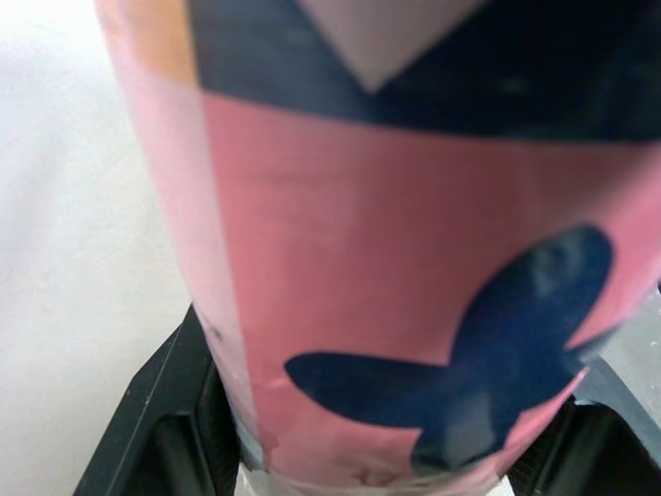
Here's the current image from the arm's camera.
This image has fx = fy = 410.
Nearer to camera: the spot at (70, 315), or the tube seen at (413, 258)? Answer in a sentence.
Measured from the camera, the closer of the spot at (70, 315) and the tube seen at (413, 258) is the tube seen at (413, 258).
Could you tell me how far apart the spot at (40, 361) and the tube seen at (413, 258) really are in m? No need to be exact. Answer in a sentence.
The tube seen at (413, 258) lies at a distance from the spot at (40, 361) of about 0.11 m.
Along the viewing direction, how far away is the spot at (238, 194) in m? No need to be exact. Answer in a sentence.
Measured from the camera, the spot at (238, 194) is 0.05 m away.
